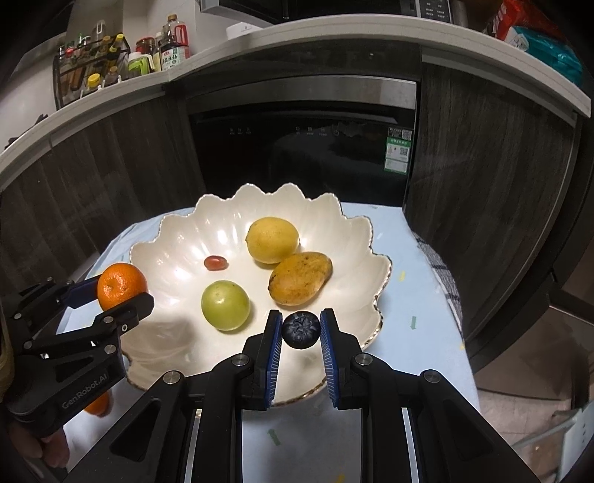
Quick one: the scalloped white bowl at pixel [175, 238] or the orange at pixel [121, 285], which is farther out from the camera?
scalloped white bowl
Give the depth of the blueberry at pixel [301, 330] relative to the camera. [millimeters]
110
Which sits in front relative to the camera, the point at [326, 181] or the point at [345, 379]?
point at [345, 379]
